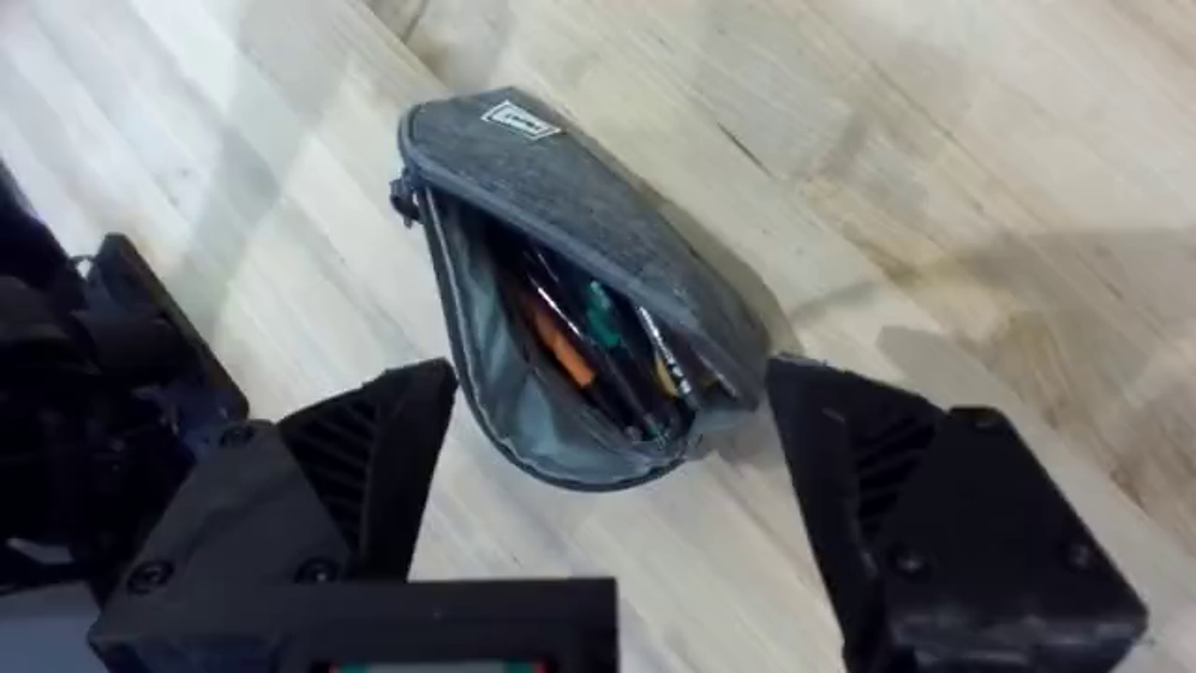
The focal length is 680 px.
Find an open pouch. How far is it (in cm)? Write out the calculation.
Position in the image: (582, 307)
Edge pixels: (396, 137), (694, 450)
Span in the image = √((694 - 396)² + (450 - 137)²) = 432 px
Real span ≈ 20.6 cm
Distance = focal length · real span / span in the image = 680 · 20.6 / 432 = 32.4 cm
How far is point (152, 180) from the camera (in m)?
0.546
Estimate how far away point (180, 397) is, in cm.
53.9
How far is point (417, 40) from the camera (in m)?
0.422
